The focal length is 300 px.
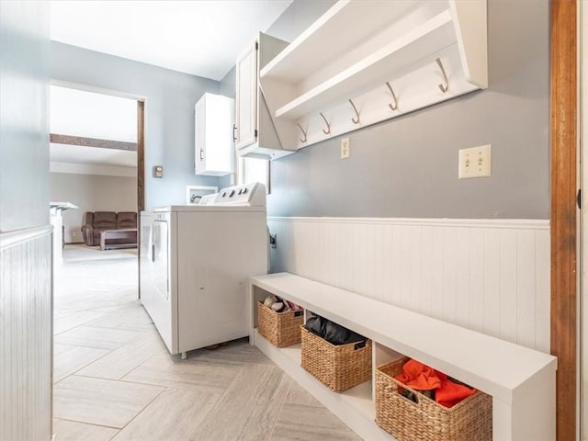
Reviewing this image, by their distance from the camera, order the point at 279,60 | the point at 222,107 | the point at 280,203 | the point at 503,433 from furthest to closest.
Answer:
the point at 222,107
the point at 280,203
the point at 279,60
the point at 503,433

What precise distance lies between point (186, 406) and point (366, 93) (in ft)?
5.84

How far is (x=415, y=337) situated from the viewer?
105 cm

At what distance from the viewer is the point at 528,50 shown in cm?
101

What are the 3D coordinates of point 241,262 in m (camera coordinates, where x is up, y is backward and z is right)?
(-0.28, -2.03, -0.36)

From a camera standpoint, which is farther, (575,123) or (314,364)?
(314,364)

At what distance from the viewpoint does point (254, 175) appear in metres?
3.03

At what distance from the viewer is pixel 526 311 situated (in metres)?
1.01

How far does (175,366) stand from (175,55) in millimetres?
2827

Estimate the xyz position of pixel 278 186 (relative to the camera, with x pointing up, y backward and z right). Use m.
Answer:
(0.28, -2.51, -0.13)

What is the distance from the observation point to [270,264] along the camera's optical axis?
2.53 m

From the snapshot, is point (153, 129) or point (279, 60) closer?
point (279, 60)

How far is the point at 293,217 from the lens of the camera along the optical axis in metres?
2.24

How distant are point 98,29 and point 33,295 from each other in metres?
2.80

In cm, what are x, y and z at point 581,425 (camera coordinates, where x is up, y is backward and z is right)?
(-61, -89, 86)

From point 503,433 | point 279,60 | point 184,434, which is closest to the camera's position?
point 503,433

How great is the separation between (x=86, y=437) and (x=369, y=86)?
201 cm

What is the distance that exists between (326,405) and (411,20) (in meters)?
1.80

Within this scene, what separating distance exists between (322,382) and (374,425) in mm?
287

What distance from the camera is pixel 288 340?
5.72ft

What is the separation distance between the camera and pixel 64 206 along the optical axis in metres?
5.34

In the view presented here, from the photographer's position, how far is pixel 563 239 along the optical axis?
909 millimetres

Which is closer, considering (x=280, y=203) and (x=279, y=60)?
(x=279, y=60)
